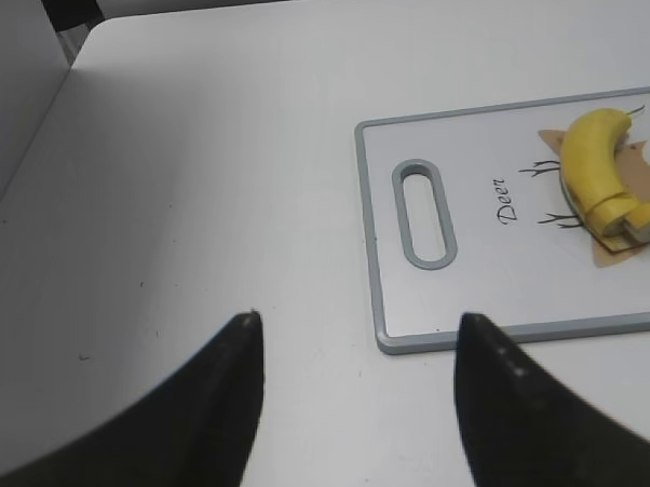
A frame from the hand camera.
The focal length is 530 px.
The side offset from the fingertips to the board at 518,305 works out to 11.1 centimetres right.
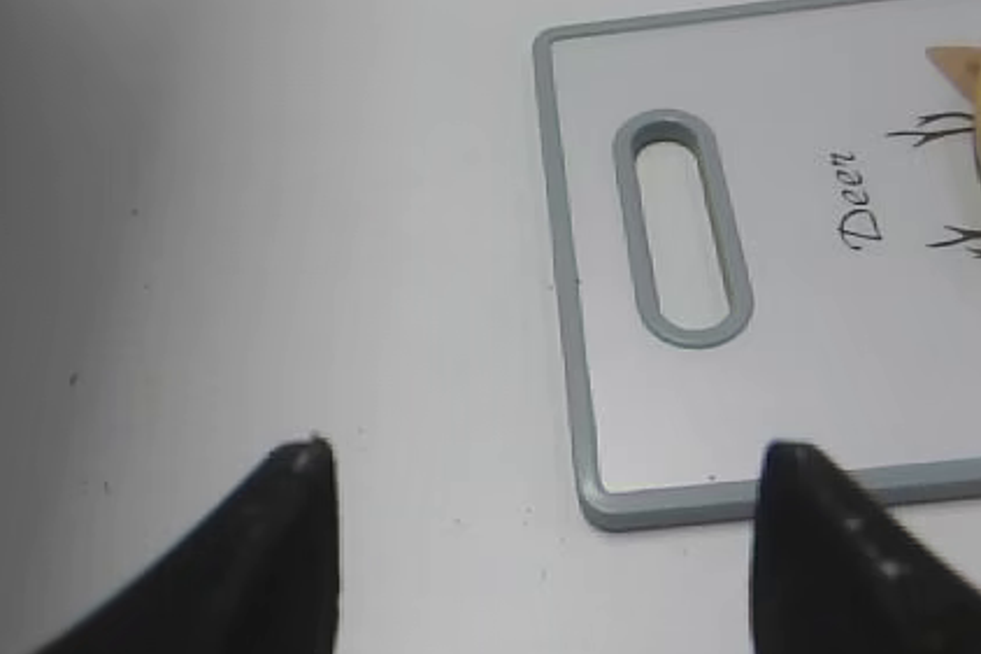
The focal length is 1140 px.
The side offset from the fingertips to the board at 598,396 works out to 2.1 centimetres right.
